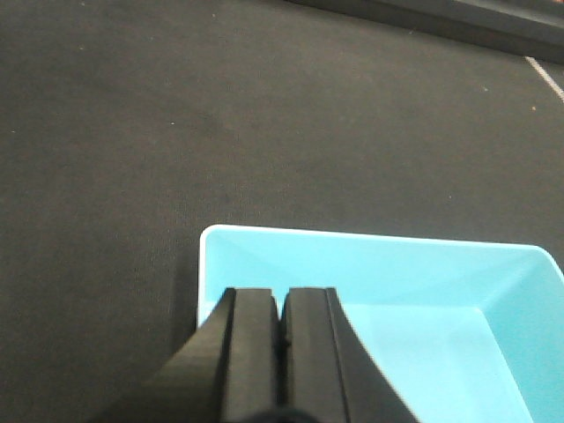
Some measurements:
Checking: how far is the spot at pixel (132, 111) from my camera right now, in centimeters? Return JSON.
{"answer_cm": 52.8}
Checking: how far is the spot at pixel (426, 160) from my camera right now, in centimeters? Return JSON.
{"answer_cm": 62.3}
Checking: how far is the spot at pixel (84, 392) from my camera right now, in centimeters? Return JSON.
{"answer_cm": 32.0}
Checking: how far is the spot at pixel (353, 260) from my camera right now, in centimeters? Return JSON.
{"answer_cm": 37.5}
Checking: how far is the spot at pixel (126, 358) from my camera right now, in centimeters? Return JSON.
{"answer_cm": 34.4}
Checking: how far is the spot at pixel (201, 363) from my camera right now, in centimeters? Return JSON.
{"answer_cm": 8.2}
